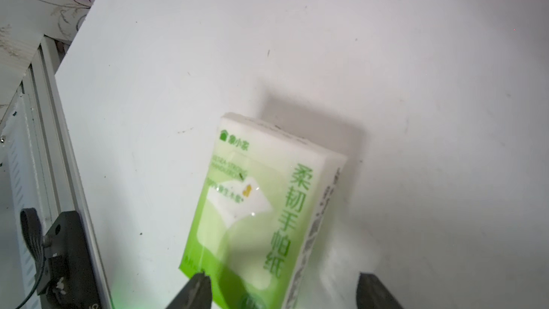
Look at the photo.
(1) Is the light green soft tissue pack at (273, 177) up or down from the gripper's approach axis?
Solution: up
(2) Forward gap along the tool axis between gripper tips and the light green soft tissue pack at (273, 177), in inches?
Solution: ~0.5 inches
